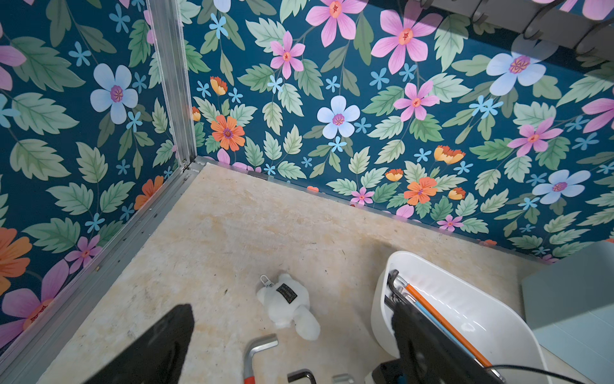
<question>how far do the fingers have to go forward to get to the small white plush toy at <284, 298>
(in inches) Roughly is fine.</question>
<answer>Roughly 6 inches.</answer>
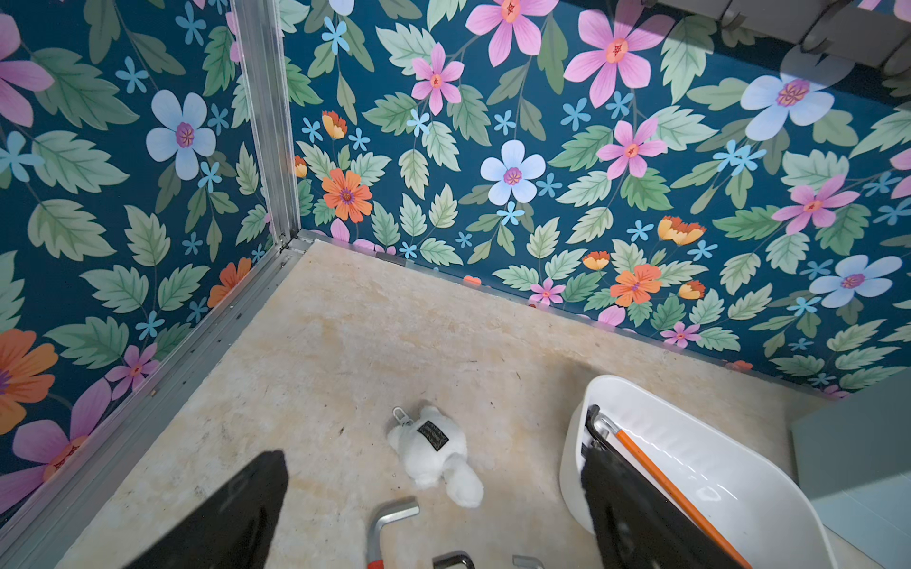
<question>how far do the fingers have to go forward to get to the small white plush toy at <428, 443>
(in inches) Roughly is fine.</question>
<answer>Roughly 6 inches.</answer>
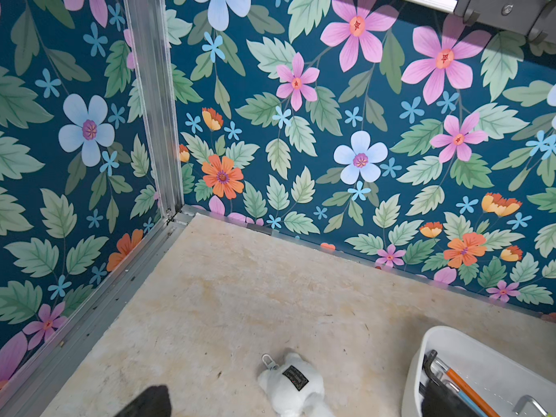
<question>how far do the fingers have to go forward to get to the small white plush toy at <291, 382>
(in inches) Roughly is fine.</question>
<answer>Roughly 6 inches.</answer>
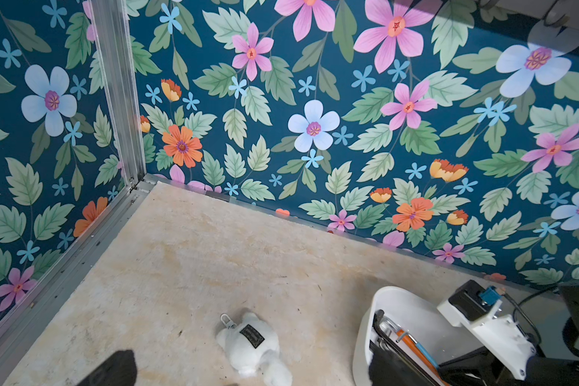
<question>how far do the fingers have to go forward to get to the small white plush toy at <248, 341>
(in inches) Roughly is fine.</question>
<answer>Roughly 6 inches.</answer>
